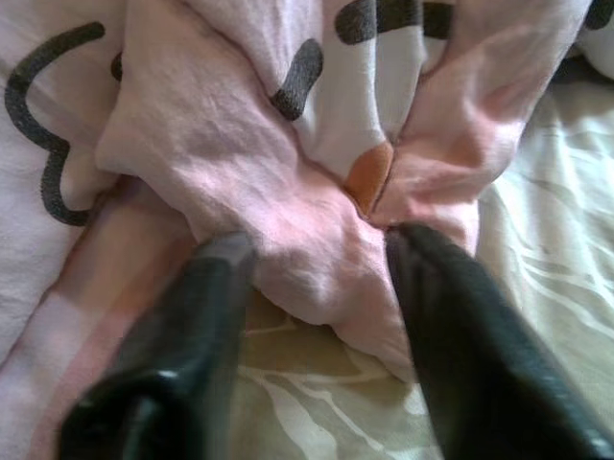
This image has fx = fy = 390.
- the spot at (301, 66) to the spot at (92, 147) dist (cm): 5.8
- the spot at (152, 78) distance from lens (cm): 8.3
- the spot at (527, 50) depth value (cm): 11.3
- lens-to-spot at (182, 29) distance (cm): 8.1
